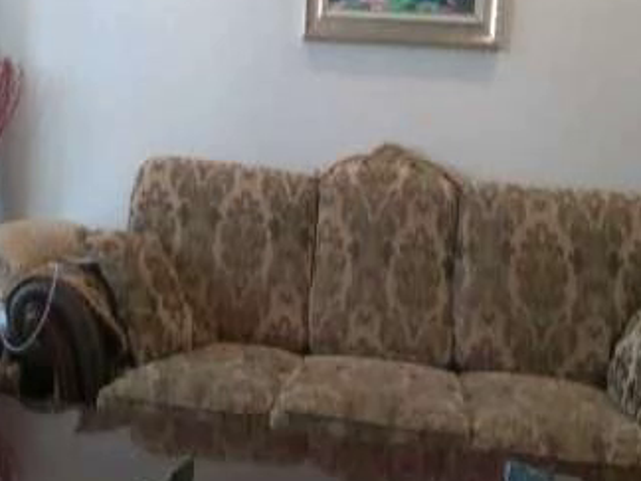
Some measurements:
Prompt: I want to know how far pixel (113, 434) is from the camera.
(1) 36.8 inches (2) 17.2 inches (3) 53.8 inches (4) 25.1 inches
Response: 3

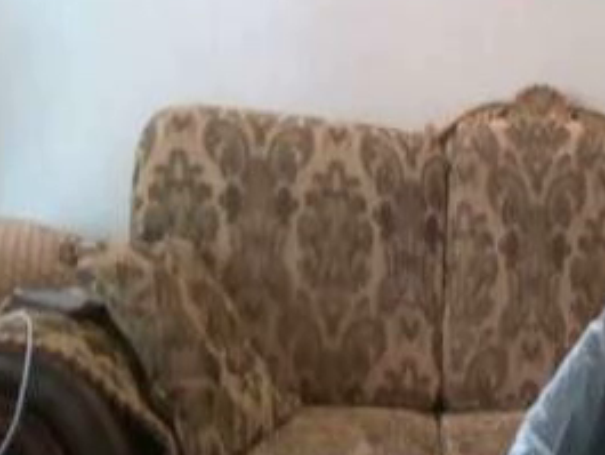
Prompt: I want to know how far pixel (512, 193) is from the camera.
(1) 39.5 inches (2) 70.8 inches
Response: 2

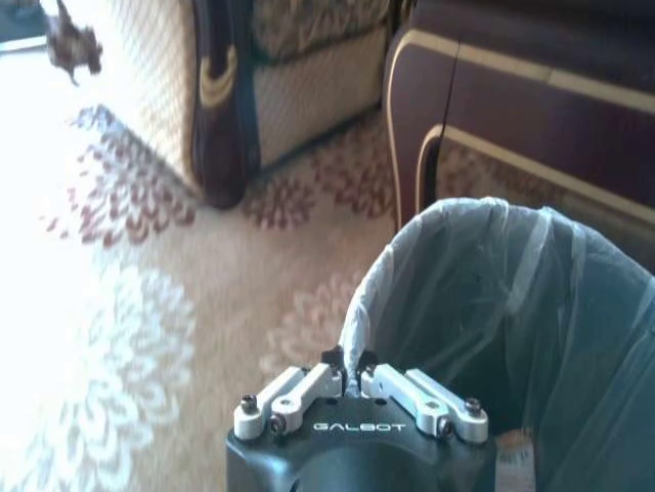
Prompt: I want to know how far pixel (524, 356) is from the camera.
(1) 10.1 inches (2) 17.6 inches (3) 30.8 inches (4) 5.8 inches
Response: 1

